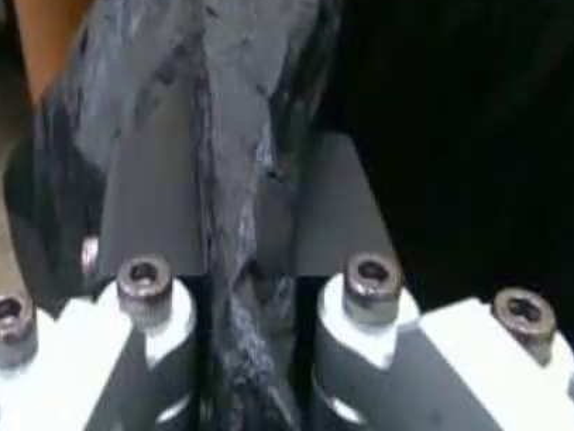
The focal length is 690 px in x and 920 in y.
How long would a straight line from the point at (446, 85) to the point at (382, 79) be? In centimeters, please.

about 2.3 centimeters

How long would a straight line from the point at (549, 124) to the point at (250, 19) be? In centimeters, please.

about 14.1 centimeters

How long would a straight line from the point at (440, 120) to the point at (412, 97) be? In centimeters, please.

about 1.4 centimeters

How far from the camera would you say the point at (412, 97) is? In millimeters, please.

about 201 millimeters

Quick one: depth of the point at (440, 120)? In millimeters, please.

about 211 millimeters

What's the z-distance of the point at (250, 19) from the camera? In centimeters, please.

about 11.0 centimeters

